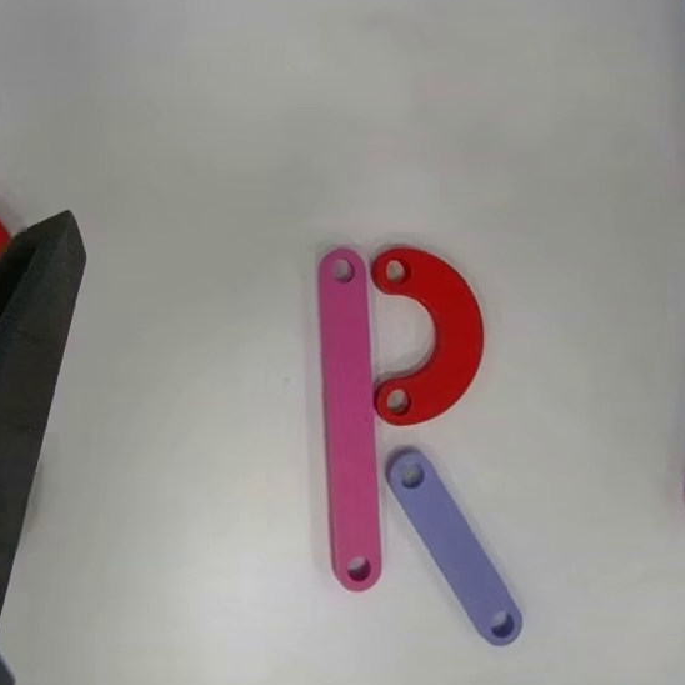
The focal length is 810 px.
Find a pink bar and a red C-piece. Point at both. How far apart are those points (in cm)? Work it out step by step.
Pink bar: at (344, 280), depth ≈ 31.6 cm
Red C-piece: at (416, 393), depth ≈ 31.6 cm
Difference in the image plane ≈ 5.2 cm
Depth difference = 31.6 - 31.6 = 0.0 cm
Distance = √(difference in the image plane² + depth difference²) = √(5.2² + 0.0²) = 5.2 cm
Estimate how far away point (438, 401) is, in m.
0.318
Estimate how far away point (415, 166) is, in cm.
32.8
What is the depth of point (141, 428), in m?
0.298
